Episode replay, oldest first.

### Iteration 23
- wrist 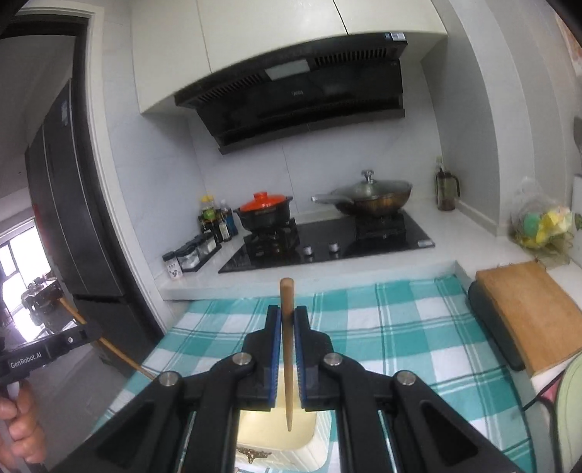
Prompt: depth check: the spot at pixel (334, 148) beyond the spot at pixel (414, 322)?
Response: yes

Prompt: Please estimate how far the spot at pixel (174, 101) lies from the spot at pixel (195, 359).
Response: 38.4 inches

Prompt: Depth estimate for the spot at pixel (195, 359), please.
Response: 19.7 inches

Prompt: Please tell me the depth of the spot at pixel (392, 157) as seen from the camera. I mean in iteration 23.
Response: 39.8 inches

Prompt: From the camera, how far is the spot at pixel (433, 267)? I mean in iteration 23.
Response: 22.4 inches


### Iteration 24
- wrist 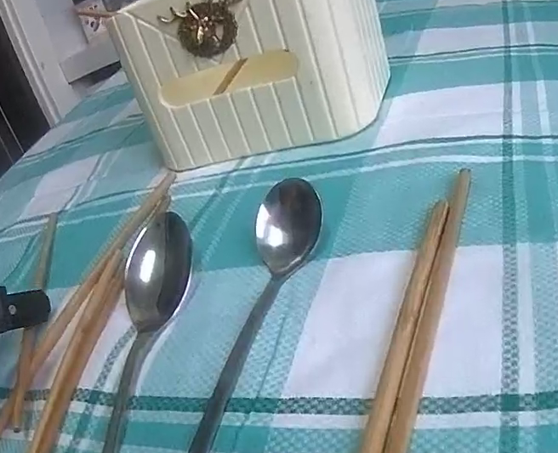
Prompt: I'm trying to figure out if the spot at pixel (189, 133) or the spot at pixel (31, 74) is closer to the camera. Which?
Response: the spot at pixel (189, 133)

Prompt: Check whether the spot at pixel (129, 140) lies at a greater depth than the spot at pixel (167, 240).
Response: yes

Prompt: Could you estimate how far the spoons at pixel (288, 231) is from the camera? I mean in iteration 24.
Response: 9.3 inches


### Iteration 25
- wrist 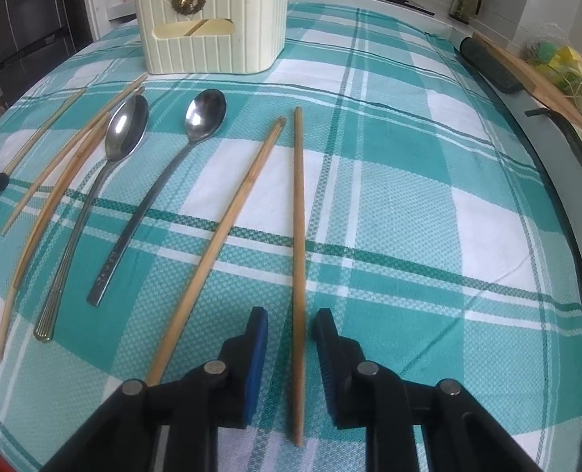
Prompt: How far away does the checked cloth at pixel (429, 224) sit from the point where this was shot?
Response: 6.4 inches

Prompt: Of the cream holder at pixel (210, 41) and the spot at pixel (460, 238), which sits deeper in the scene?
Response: the cream holder at pixel (210, 41)

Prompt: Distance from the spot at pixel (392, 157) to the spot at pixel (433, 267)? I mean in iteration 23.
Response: 25.2 inches


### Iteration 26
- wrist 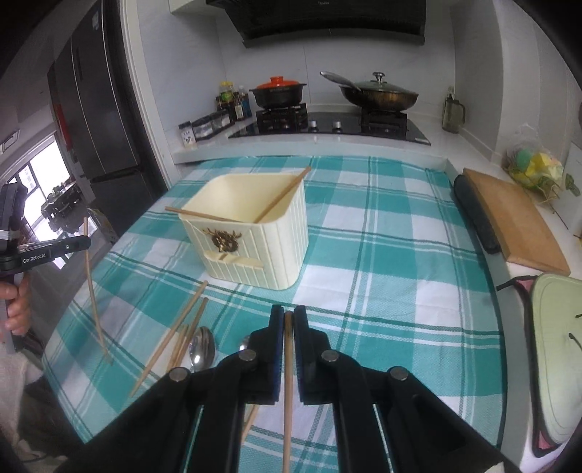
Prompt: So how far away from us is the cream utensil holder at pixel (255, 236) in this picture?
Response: 10.1 inches

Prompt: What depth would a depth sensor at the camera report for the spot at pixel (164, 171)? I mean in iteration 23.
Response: 36.6 inches

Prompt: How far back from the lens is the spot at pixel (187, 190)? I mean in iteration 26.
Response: 24.5 inches

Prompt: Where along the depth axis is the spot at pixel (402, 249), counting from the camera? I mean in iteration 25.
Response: 5.9 inches

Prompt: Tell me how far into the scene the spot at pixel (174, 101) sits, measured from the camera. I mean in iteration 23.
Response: 31.8 inches

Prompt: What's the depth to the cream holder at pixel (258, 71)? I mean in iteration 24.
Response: 12.3 inches

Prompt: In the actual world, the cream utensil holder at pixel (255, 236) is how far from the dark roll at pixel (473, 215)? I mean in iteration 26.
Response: 16.9 inches

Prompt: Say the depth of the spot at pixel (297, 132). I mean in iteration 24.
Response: 13.0 inches

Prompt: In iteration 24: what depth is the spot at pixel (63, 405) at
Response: 8.5 inches

